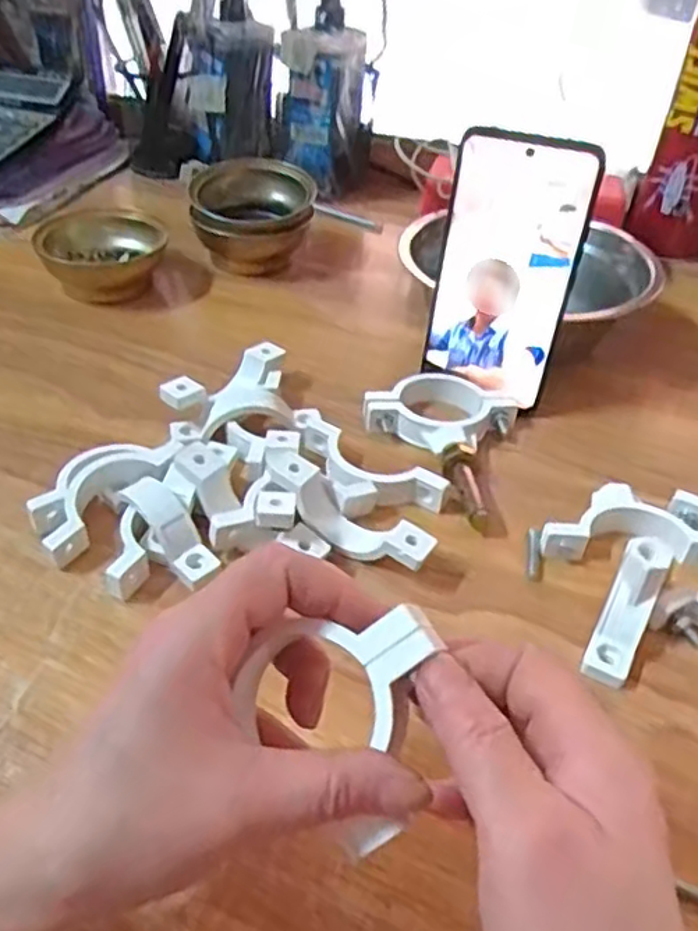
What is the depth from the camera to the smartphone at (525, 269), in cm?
45.6
